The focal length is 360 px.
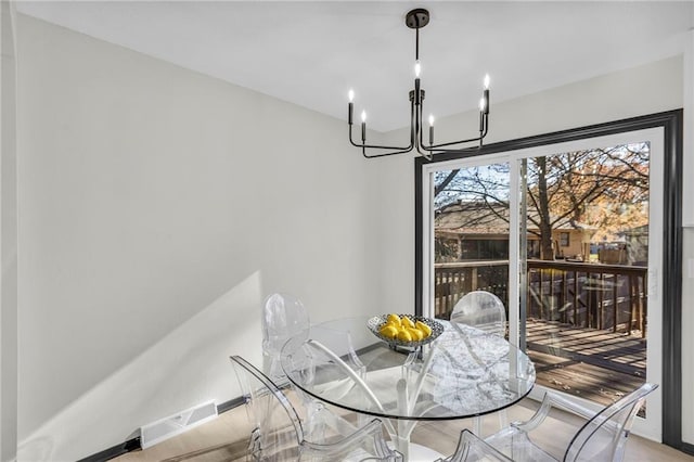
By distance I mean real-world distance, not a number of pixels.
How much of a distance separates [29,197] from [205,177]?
0.99 meters

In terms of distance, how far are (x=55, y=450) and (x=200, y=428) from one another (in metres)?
0.80

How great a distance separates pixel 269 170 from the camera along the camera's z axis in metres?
3.05

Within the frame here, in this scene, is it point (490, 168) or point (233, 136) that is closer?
point (233, 136)

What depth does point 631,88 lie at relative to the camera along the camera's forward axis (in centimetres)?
248

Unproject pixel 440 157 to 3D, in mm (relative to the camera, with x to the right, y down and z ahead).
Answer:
(931, -727, 3613)

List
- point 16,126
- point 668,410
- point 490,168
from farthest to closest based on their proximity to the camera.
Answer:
point 490,168 > point 668,410 > point 16,126

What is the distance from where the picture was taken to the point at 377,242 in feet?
13.5

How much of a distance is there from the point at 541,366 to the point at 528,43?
246cm

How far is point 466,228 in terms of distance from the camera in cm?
359

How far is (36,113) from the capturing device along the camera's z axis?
1939mm

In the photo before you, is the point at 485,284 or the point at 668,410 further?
the point at 485,284

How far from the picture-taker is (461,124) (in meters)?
3.41

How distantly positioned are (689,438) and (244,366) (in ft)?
9.07

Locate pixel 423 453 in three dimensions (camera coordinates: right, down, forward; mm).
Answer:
(460, 1342, 2191)

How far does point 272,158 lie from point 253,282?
1.04 metres

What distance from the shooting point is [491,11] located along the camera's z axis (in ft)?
6.16

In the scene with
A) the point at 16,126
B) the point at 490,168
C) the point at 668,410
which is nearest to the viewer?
the point at 16,126

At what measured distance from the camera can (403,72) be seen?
2.59 meters

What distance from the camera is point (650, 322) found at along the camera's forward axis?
8.05ft

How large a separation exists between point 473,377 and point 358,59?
6.67ft

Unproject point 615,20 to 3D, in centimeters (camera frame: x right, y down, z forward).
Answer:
(144, -113, 196)
